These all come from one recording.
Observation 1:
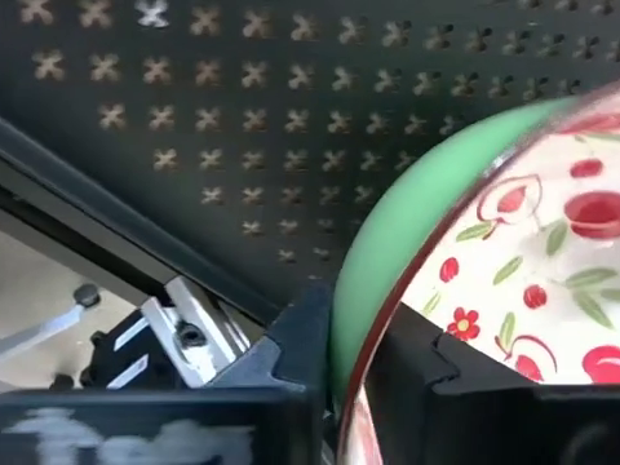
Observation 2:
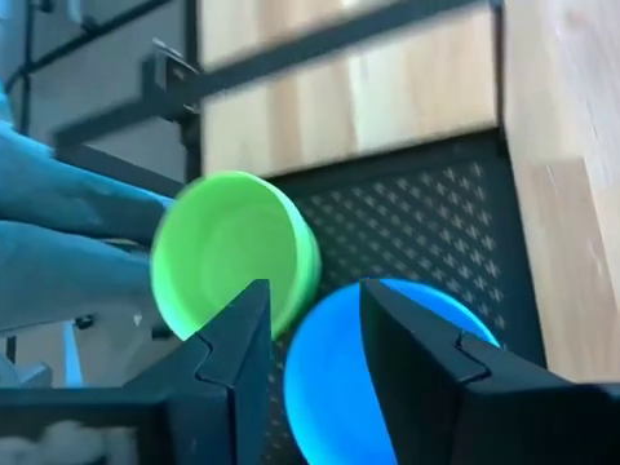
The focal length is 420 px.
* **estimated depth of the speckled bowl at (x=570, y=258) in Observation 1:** 127 millimeters
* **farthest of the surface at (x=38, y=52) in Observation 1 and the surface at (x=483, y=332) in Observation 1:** the surface at (x=483, y=332) in Observation 1
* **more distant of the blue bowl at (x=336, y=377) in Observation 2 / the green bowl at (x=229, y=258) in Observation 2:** the green bowl
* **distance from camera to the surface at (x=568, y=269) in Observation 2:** 248 millimeters
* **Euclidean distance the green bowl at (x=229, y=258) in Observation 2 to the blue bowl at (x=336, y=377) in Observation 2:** 122 millimeters
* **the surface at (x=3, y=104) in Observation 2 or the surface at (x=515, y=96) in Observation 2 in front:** the surface at (x=515, y=96) in Observation 2
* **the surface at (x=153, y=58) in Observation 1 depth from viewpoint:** 94 millimeters
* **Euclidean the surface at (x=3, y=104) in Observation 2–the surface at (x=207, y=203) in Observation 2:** 2313 millimeters
